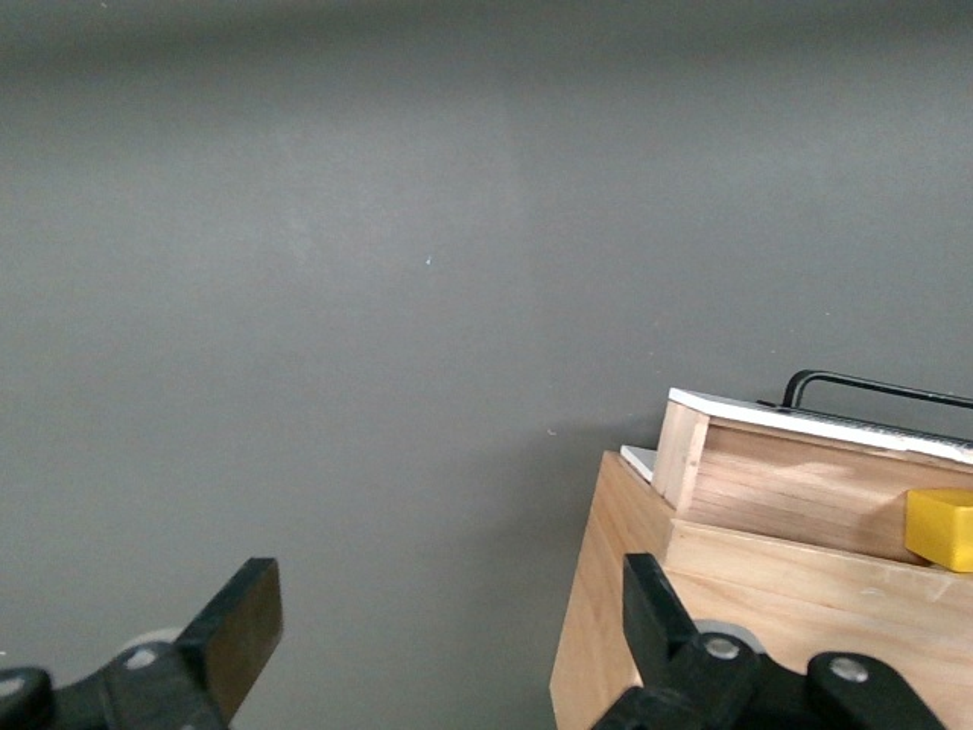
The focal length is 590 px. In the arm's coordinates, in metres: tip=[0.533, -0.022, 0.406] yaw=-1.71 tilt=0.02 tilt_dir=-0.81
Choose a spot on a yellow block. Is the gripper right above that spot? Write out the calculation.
Yellow block: pixel (937, 513)
Spot straight below the gripper: (475, 406)
Gap right in the picture: about 0.344 m
Gap up in the picture: about -0.067 m
Picture right, in the arm's axes = (cos(yaw), sin(yaw)) = (cos(-1.71), sin(-1.71)) = (-0.139, -0.990)
Picture up, in the arm's axes = (-sin(yaw), cos(yaw)) = (0.990, -0.139)
Move = gap right * picture right + gap up * picture up = 0.344 * (-0.139, -0.990) + (-0.067) * (0.990, -0.139) = (-0.114, -0.331) m
New position = tip + move = (0.533, -0.022) + (-0.114, -0.331) = (0.419, -0.353) m
Distance to move = sqrt((-0.114)^2 + (-0.331)^2) = 0.350 m
Lined up (within 0.02 m)? 0.350 >= 0.02, so no
